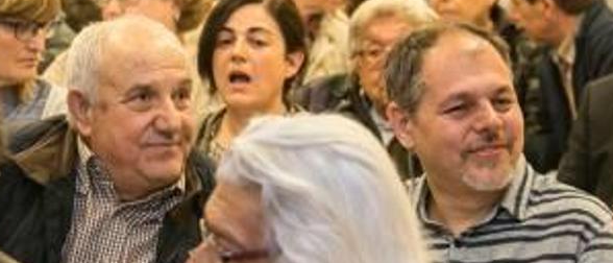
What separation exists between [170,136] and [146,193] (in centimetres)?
11

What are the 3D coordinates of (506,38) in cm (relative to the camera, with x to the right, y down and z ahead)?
(58, -27, 828)

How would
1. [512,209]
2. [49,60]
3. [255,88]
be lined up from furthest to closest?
[49,60] → [255,88] → [512,209]

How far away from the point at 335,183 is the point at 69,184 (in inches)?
62.1

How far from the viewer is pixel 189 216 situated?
16.1ft

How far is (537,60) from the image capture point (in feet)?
26.0

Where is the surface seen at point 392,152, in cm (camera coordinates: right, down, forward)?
(19, 5, 634)

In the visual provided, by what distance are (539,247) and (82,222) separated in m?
0.84

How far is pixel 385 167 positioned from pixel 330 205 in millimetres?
97

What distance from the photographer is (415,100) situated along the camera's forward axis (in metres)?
4.73

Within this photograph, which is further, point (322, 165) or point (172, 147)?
point (172, 147)

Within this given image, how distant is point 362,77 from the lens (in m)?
6.78

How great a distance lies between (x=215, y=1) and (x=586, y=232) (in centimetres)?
264

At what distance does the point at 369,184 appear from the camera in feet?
11.5

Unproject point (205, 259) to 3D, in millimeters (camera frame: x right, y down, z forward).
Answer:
(-128, 162, 3584)

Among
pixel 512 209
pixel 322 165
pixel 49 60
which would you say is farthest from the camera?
pixel 49 60

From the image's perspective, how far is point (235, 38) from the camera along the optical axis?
6.46 m

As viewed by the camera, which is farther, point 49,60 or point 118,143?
point 49,60

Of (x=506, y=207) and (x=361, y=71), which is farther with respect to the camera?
(x=361, y=71)

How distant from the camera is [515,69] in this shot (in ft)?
25.8

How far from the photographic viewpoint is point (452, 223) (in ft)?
15.4

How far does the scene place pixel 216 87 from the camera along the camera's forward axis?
6454 mm

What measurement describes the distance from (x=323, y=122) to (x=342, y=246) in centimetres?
19
